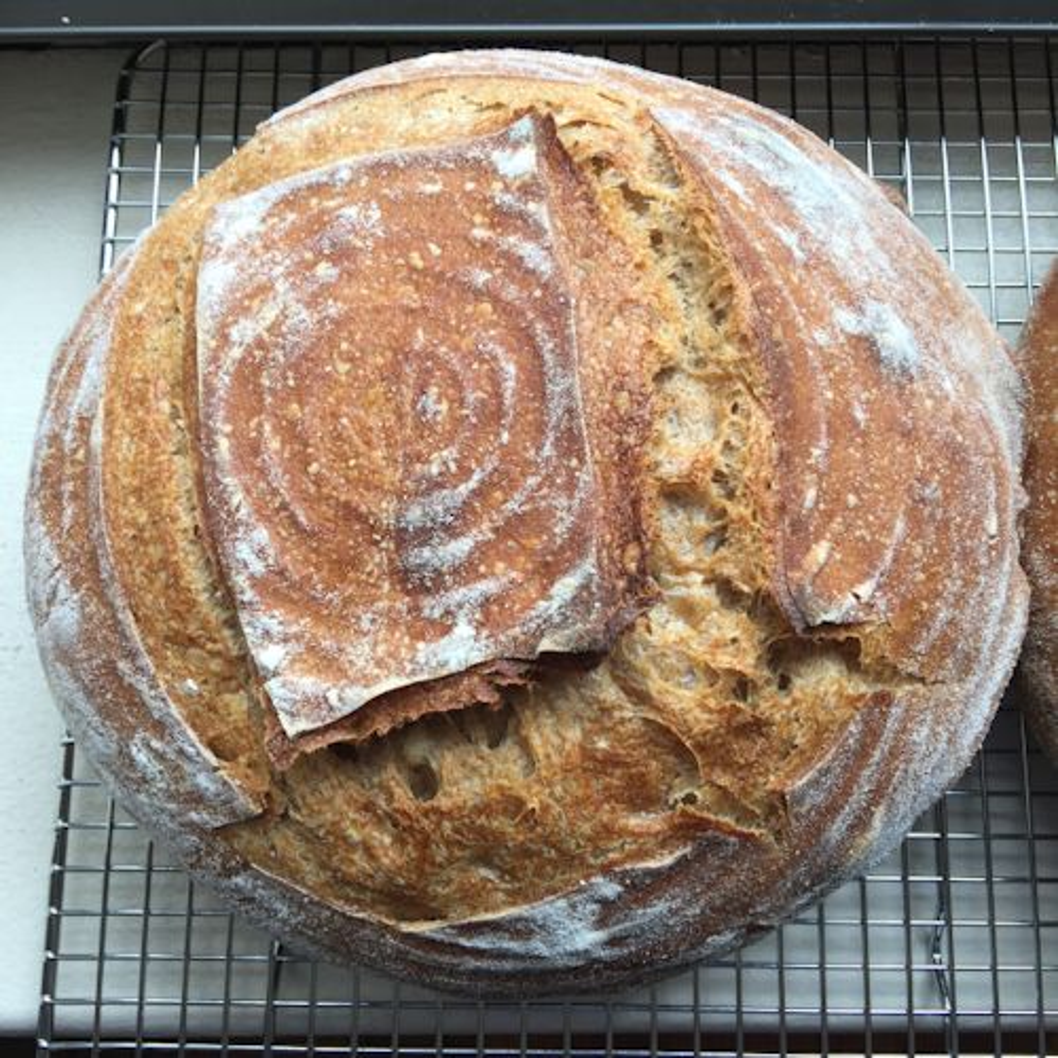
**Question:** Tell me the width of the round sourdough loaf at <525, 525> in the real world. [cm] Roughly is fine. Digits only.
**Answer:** 25

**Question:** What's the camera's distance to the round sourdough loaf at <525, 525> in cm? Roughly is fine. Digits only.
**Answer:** 56

